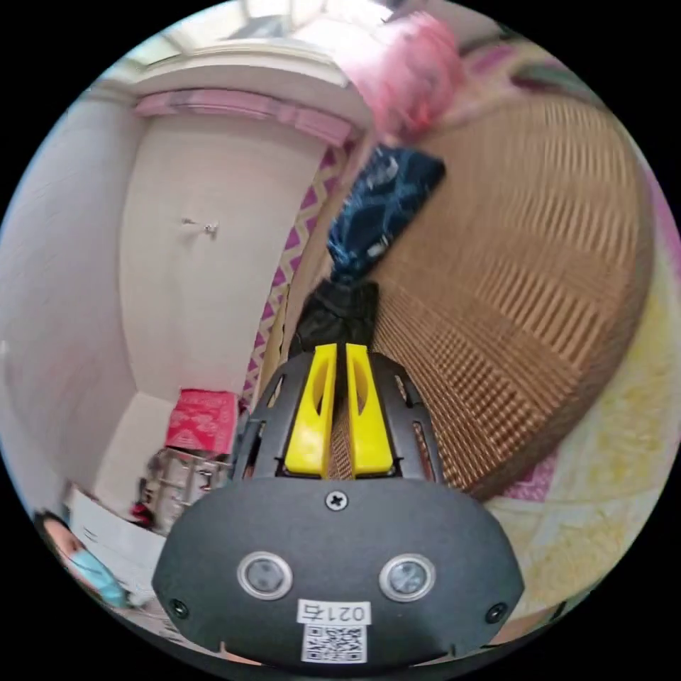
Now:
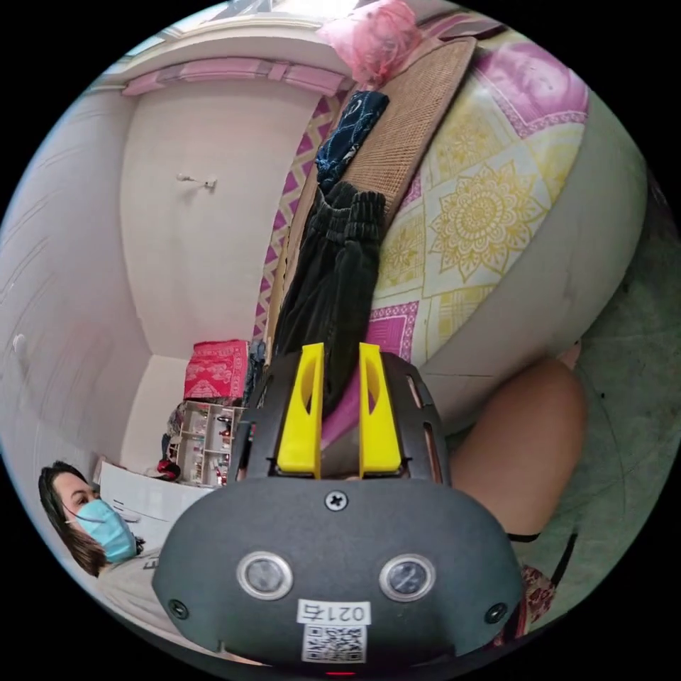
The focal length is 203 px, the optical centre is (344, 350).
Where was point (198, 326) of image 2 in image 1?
[186, 372]
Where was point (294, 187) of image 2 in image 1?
[296, 244]
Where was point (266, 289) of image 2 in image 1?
[260, 345]
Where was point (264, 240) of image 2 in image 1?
[262, 295]
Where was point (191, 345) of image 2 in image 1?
[178, 390]
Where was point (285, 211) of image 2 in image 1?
[285, 268]
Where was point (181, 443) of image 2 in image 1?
[158, 490]
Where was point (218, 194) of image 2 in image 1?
[218, 241]
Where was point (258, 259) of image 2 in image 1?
[255, 314]
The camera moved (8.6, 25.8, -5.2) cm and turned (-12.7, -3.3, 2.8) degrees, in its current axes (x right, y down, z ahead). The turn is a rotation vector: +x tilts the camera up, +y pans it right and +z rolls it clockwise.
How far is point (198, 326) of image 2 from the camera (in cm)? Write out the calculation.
Same point in image 1: (186, 372)
Lens distortion: too large to triangulate
Depth ≈ 290.2 cm
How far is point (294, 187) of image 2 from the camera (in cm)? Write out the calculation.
Same point in image 1: (296, 244)
Lens distortion: too large to triangulate
Depth ≈ 172.7 cm
